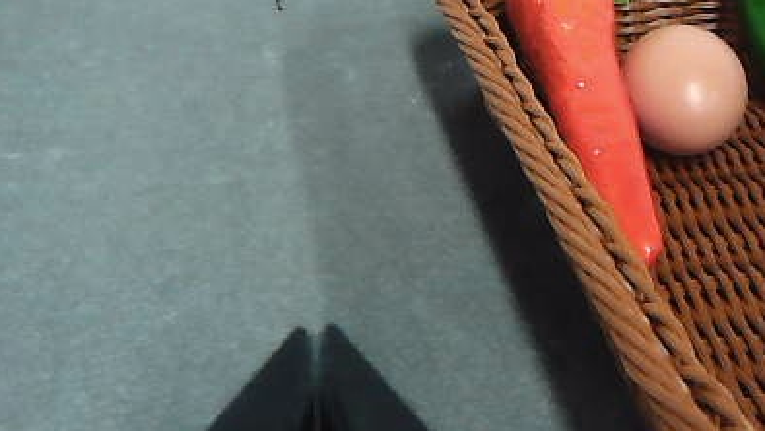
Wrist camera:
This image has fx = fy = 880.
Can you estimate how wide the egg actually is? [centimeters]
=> 4.1 cm
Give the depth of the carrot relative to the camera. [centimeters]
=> 33.4 cm
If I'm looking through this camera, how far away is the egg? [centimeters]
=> 31.9 cm
